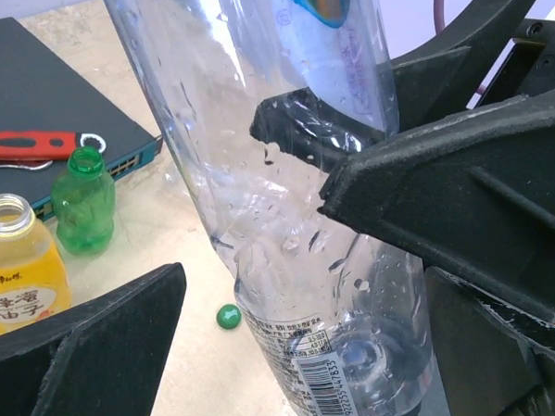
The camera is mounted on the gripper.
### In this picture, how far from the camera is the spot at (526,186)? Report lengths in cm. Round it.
About 10 centimetres

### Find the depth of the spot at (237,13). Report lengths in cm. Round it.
About 10 centimetres

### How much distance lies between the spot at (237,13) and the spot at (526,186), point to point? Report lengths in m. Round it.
About 0.09 metres

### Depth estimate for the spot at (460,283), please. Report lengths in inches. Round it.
About 4 inches

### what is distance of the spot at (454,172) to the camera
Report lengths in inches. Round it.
About 3 inches

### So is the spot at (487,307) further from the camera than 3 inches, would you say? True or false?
True

